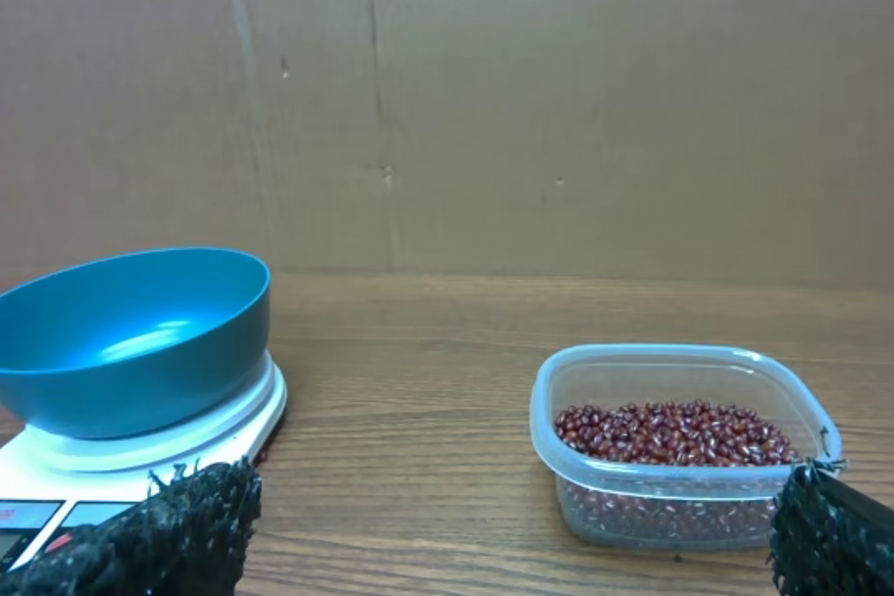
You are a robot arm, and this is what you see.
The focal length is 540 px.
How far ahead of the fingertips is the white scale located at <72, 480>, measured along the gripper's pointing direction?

~16.1 cm

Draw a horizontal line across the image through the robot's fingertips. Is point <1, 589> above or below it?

Below

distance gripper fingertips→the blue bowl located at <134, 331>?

~42.7 cm

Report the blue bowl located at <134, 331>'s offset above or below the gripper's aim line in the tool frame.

12.2 cm down

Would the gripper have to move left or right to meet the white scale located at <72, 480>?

Left

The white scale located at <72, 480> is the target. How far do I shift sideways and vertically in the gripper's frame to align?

26.1 cm to the left, then 15.4 cm down

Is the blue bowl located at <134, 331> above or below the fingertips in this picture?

Above

